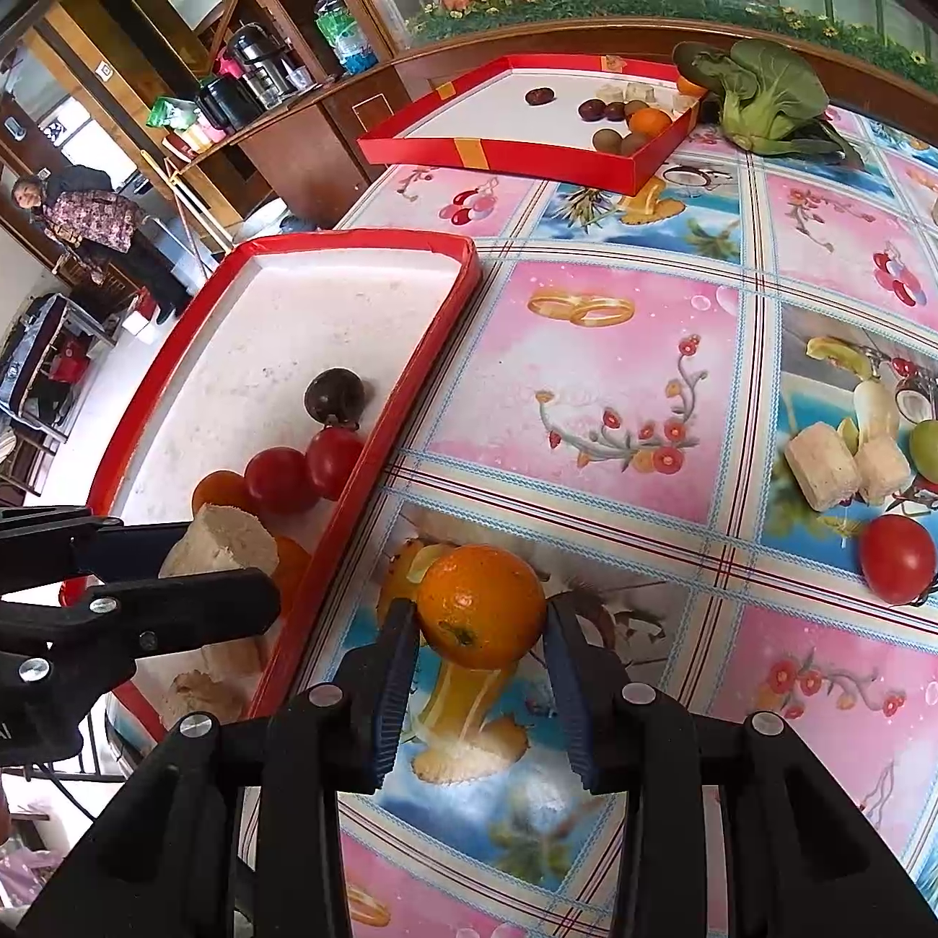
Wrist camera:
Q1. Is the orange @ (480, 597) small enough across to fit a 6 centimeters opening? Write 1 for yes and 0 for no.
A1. 1

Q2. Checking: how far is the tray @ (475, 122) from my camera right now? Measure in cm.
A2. About 30.6 centimeters

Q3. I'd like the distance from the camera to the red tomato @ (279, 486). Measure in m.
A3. About 0.179 meters

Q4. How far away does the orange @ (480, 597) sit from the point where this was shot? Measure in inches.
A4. About 4.2 inches

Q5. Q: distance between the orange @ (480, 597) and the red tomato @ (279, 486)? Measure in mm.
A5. About 116 millimeters

